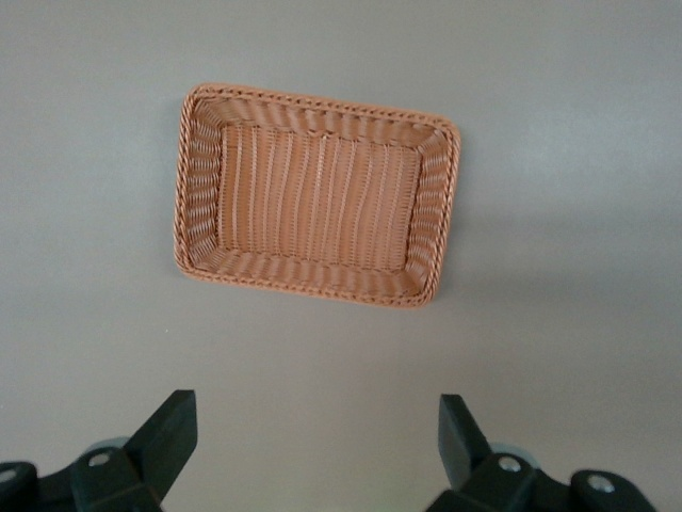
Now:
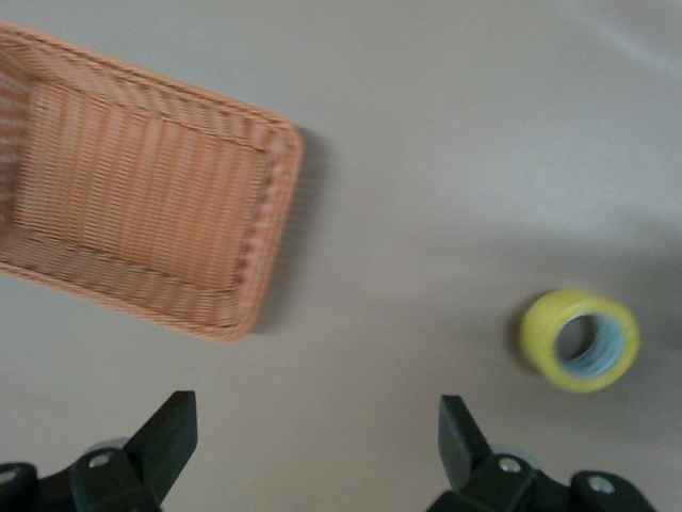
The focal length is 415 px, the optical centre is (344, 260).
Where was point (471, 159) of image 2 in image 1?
[586, 124]
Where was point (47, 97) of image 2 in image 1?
[230, 137]
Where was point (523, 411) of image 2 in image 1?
[659, 330]
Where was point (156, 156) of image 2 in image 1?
[324, 168]
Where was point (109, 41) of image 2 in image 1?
[275, 82]
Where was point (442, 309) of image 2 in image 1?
[578, 255]
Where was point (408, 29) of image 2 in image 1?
[519, 26]
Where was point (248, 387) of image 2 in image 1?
[422, 349]
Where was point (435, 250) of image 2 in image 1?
[565, 205]
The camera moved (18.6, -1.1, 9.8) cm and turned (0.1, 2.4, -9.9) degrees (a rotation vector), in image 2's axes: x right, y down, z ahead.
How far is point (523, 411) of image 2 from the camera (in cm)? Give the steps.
Same point in image 1: (659, 330)
Lens distortion: small
Without the rotation = (659, 330) rotated by (-0.1, -2.4, 9.9) degrees = (617, 379)
Shift in x = 617 − 523 = 94 px
Pixels from centre = 617 − 344 = 273 px
Depth = (focal length × move right − pixels from centre × move ahead) / shift = (415 × 18.6 − 273 × 9.8) / 94 = (7719 − 2675.4) / 94 = 5043.6 / 94 = 53.7 cm
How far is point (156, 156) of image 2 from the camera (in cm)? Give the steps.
Same point in image 1: (324, 168)
Lens distortion: small
Without the rotation = (324, 168) rotated by (-0.1, -2.4, 9.9) degrees = (323, 165)
Shift in x = 323 − 156 = 167 px
Pixels from centre = 323 − 344 = -21 px
Depth = (focal length × move right − pixels from centre × move ahead) / shift = (415 × 18.6 − (-21) × 9.8) / 167 = (7719 − (-205.8)) / 167 = 7924.8 / 167 = 47.5 cm
